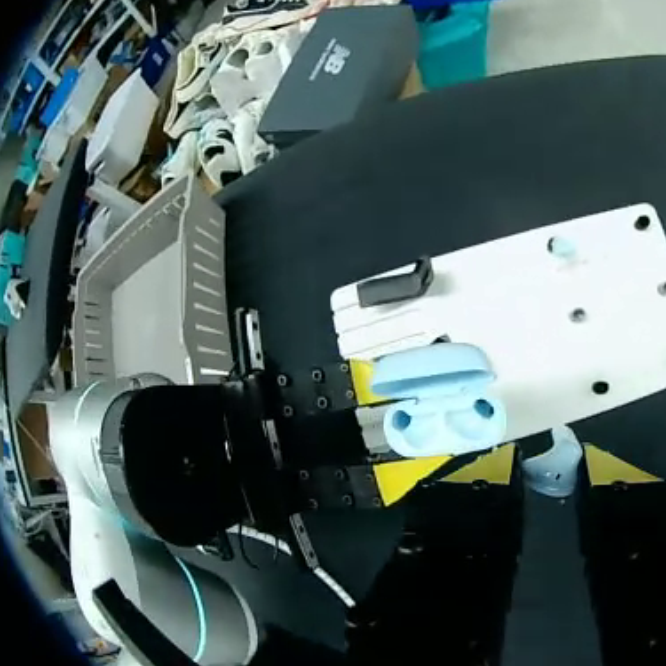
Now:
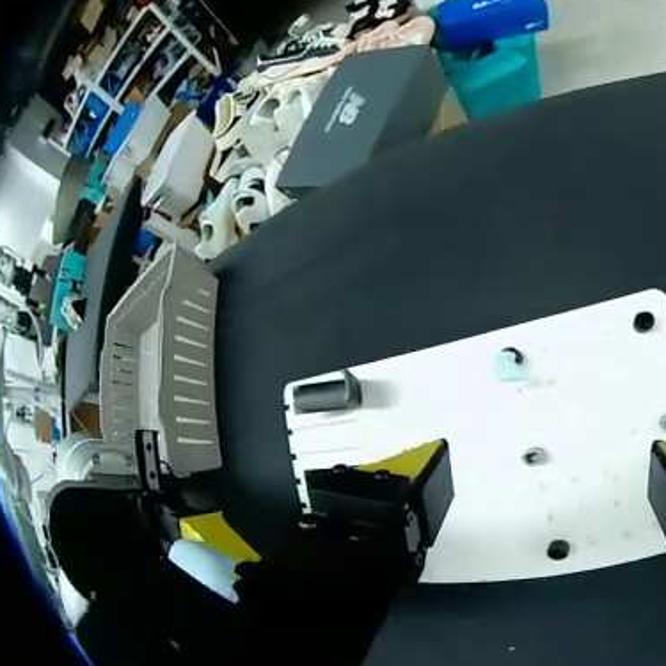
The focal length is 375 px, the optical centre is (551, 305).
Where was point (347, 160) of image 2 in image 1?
[336, 106]
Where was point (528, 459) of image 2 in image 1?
[574, 317]
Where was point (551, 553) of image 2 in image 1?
[595, 390]
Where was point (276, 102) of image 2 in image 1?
[245, 52]
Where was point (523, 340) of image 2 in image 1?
[561, 233]
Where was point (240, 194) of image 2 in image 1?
[208, 143]
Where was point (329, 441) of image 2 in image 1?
[384, 335]
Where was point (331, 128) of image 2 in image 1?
[316, 77]
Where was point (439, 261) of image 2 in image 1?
[483, 180]
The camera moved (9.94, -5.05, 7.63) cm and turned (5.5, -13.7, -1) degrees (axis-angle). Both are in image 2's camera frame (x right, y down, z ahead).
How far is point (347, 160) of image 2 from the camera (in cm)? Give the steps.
In image 1: (336, 106)
Lens distortion: too large to triangulate
Depth by eye ≈ 48.6 cm
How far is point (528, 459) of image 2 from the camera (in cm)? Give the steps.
In image 1: (574, 317)
Lens distortion: too large to triangulate
Depth by eye ≈ 20.2 cm
